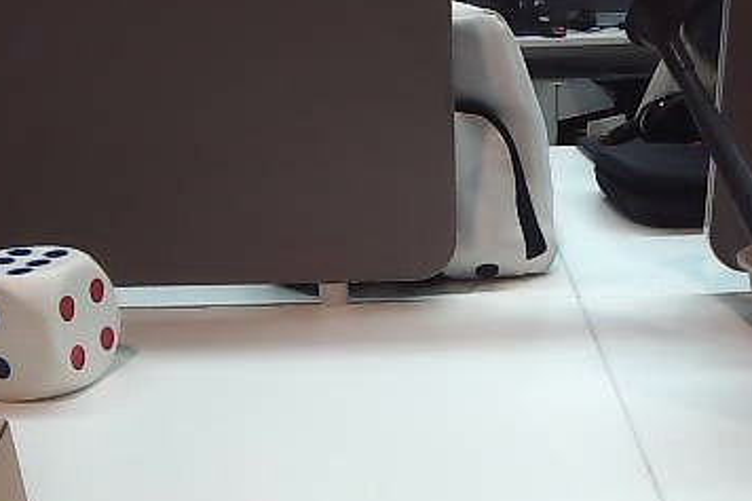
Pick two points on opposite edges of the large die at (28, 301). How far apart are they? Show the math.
True span ≈ 10.2 cm
Edge pixels: (28, 246), (28, 398)
Apparent span = 398 - 246 = 152 px
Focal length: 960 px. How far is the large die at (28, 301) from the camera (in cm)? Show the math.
Depth = focal length * true span / apparent span = 960 * 10.2 / 152 = 64.4 cm
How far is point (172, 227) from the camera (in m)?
0.75
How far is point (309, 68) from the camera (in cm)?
70.3
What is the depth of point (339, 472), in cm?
52.2
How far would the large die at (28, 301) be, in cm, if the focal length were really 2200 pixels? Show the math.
Depth = focal length * true span / apparent span = 2200 * 10.2 / 152 = 147.6 cm
